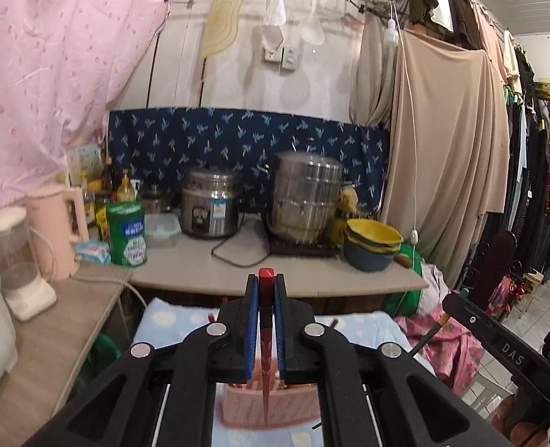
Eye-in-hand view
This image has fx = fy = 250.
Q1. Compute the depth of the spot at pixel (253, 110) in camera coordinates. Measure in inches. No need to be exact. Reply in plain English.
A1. Looking through the camera, the spot at pixel (253, 110) is about 41 inches away.

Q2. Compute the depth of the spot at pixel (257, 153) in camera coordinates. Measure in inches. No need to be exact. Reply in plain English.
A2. Looking through the camera, the spot at pixel (257, 153) is about 44 inches away.

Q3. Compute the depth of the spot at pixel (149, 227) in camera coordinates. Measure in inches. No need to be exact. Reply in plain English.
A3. Looking through the camera, the spot at pixel (149, 227) is about 32 inches away.

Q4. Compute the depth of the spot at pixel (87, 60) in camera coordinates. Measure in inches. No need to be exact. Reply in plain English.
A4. Looking through the camera, the spot at pixel (87, 60) is about 23 inches away.

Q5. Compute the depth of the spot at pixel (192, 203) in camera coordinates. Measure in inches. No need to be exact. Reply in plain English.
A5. Looking through the camera, the spot at pixel (192, 203) is about 35 inches away.

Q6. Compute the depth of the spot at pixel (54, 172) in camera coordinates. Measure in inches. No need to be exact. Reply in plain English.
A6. Looking through the camera, the spot at pixel (54, 172) is about 25 inches away.

